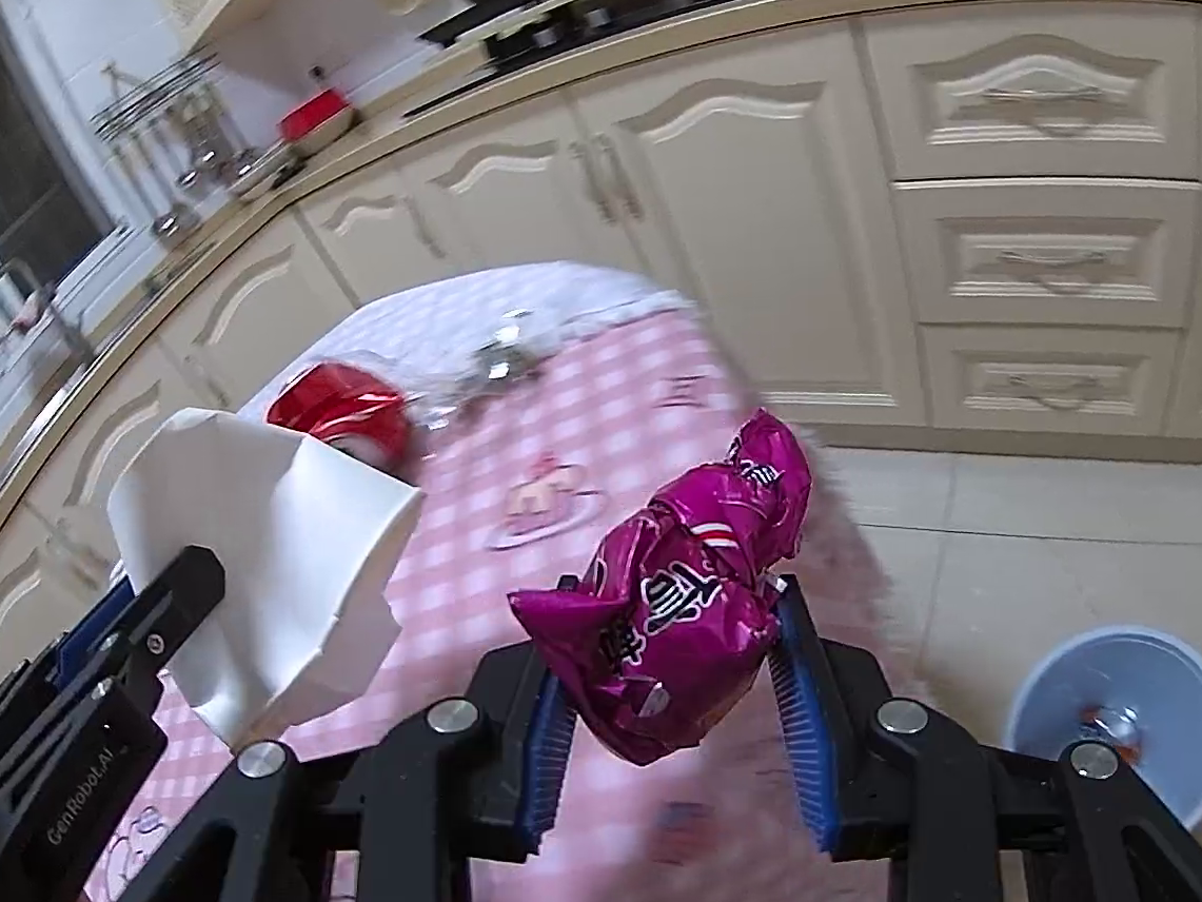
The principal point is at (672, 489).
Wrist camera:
### What is the 3D position of the magenta snack wrapper relative to the camera, given as x, y, z in inches with axes x right, y up, z forward?
-0.1, -1.2, 3.8

